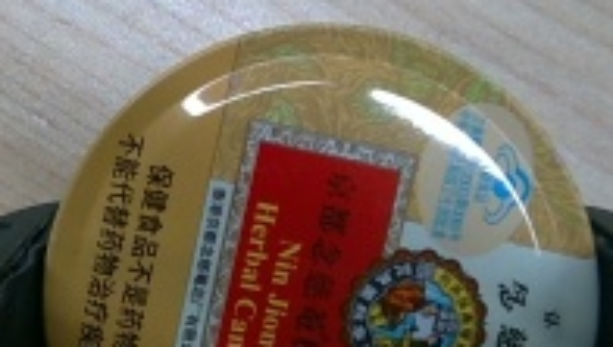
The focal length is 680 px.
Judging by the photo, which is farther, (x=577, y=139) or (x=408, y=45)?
(x=577, y=139)

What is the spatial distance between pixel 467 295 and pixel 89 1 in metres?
0.072

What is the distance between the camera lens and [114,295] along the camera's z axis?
74mm

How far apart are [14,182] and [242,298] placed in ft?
0.166

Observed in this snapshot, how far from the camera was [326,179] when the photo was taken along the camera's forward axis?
0.075 metres

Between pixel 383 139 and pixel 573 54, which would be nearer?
pixel 383 139

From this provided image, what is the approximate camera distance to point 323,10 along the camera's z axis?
10.9 centimetres

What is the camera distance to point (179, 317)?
0.074 m

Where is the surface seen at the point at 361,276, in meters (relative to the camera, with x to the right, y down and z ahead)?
(0.006, 0.011, 0.075)

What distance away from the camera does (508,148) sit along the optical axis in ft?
0.254

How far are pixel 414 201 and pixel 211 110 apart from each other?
0.080 ft

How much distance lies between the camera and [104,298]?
0.074m

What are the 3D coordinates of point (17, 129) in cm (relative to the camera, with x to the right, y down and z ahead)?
(-4.6, -0.7, 10.4)

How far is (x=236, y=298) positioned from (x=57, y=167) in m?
0.046

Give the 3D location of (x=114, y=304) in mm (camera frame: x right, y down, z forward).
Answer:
(-22, 15, 74)

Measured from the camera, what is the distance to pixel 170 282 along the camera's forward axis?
7.4 cm

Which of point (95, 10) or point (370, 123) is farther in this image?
point (95, 10)

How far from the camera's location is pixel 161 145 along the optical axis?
0.074 meters

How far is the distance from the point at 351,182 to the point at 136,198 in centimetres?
2.4

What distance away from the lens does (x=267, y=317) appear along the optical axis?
75 millimetres

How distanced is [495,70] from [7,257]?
0.079 meters
